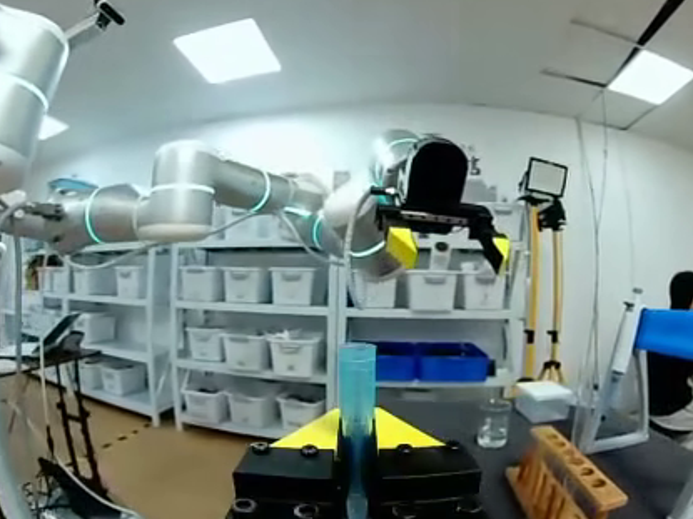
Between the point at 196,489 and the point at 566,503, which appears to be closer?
the point at 566,503

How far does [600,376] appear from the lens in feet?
7.222

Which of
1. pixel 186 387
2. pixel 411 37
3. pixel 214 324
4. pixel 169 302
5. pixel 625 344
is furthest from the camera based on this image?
pixel 214 324

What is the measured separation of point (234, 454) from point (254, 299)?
3.364ft

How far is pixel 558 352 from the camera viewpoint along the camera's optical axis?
2.296m

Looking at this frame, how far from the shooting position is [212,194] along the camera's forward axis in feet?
2.051

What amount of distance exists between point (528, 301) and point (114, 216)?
201.3cm

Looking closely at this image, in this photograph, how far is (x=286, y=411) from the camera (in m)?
2.093

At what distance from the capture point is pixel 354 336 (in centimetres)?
258.8

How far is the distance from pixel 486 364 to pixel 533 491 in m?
1.661

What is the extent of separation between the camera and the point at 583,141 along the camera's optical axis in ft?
8.128

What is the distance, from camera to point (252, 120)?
9.676 ft

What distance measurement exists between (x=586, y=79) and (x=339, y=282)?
237.5cm

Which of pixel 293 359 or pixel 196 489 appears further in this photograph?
pixel 293 359

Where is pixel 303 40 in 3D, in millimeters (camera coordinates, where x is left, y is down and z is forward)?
(295, -1449, 1996)

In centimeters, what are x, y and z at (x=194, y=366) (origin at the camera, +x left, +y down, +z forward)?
(106.4, 72.5, 221.1)

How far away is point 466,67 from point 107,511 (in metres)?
3.057

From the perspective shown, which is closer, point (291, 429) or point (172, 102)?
point (291, 429)

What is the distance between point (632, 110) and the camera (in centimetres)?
209.7

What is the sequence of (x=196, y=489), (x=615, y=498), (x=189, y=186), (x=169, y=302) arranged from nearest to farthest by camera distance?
(x=615, y=498) < (x=189, y=186) < (x=196, y=489) < (x=169, y=302)

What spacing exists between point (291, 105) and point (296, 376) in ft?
7.307

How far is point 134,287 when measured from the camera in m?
2.298

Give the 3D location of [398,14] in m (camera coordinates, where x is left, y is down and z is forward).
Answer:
(-0.288, -1.463, 1.706)
